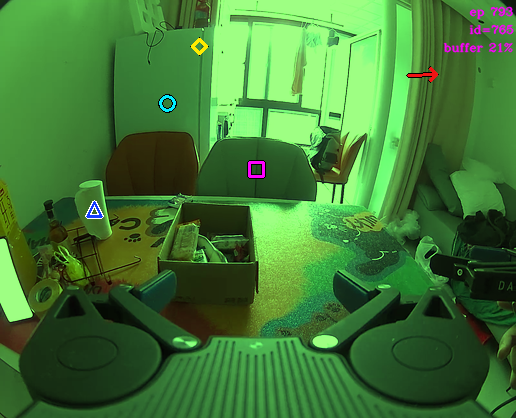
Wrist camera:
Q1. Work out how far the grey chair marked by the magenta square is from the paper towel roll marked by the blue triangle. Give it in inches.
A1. 25.6 inches

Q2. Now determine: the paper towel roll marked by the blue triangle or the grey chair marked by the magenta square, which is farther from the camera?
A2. the grey chair

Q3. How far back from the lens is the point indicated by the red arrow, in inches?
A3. 52.4 inches

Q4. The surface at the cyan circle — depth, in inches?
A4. 40.0 inches

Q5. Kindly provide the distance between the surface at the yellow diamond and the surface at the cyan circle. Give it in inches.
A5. 12.5 inches

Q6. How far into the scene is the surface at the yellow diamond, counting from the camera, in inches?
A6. 35.3 inches

